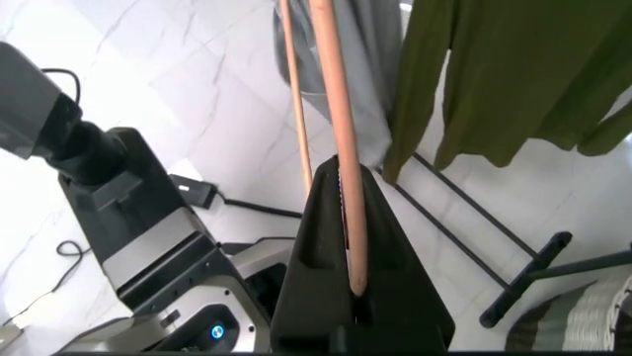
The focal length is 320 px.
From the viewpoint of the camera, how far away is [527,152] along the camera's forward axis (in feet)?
3.763

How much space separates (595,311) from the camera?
59.5 cm

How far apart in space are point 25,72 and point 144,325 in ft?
1.070

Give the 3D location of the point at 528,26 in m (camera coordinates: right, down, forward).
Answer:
(0.286, -0.201, 0.417)

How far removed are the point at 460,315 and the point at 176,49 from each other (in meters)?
1.690

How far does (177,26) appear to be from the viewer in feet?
5.471

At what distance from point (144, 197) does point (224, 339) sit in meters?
0.245

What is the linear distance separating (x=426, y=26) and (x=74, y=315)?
4.513 ft

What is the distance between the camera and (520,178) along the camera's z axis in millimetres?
1114

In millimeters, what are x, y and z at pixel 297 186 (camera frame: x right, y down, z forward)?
(-61, 34, 1224)

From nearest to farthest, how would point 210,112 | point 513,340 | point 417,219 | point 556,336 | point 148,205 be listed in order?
1. point 148,205
2. point 556,336
3. point 513,340
4. point 417,219
5. point 210,112

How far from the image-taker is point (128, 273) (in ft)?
1.450

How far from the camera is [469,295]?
1.005m

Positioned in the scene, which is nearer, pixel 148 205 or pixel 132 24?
pixel 148 205

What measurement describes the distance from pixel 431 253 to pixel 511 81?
0.704 metres

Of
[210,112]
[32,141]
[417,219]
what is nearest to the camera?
[32,141]

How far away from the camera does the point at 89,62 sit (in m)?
1.619

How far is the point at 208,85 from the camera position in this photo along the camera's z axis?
1.471m

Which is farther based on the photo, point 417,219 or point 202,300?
point 417,219

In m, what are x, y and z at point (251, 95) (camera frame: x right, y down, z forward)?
(-0.279, -0.368, 1.424)

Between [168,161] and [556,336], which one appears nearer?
[556,336]

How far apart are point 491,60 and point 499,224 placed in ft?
2.511

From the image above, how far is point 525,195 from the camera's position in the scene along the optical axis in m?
1.086
